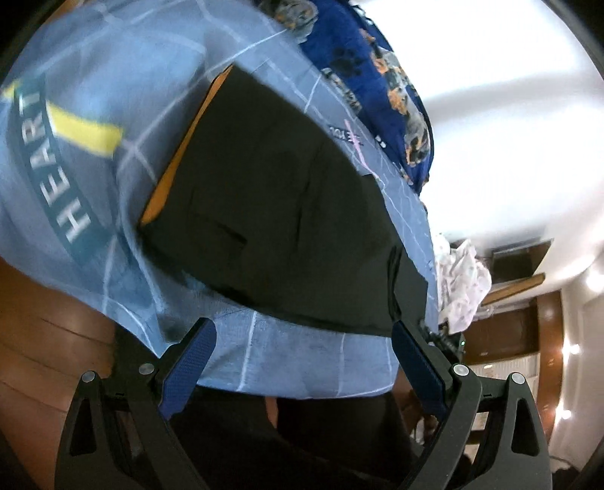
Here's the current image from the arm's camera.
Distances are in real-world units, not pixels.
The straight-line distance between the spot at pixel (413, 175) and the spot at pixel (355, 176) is 20.8 inches.
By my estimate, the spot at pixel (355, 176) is 10.4 inches from the camera.
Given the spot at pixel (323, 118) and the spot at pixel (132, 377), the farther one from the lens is the spot at pixel (323, 118).
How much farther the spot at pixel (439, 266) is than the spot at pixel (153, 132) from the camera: 40.9 inches.
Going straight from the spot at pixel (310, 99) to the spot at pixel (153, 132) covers 10.9 inches.
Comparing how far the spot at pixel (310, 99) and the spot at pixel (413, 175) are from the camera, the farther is the spot at pixel (413, 175).
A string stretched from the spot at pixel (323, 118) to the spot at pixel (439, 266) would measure 44.9 inches.
